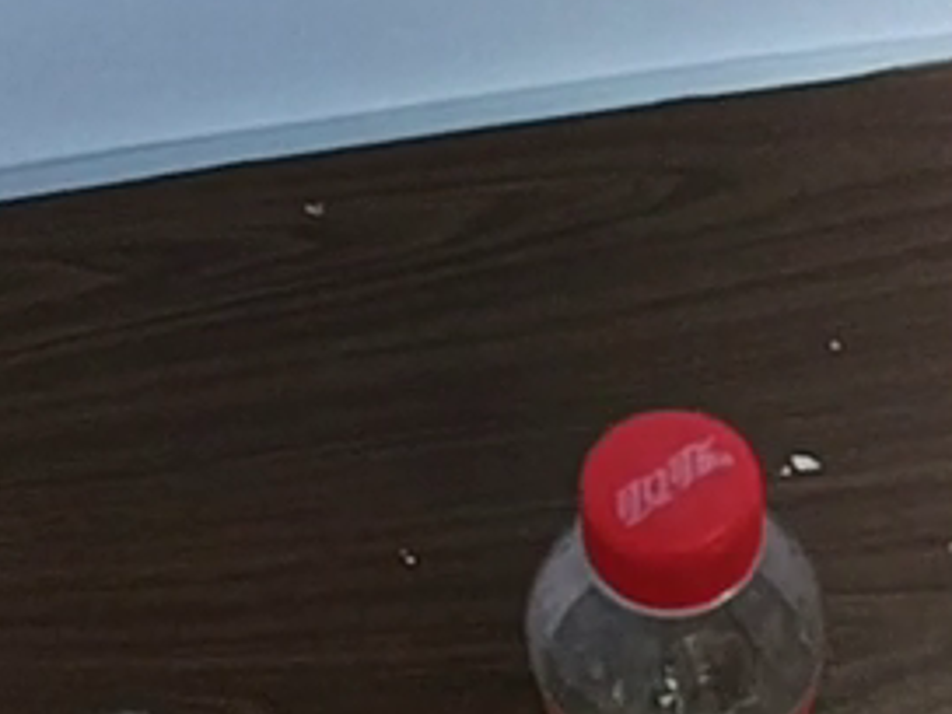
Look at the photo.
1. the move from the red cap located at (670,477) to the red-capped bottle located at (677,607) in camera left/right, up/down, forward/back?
1 mm right, 23 mm down and 3 mm forward.
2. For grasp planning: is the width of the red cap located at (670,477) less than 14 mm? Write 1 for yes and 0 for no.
0
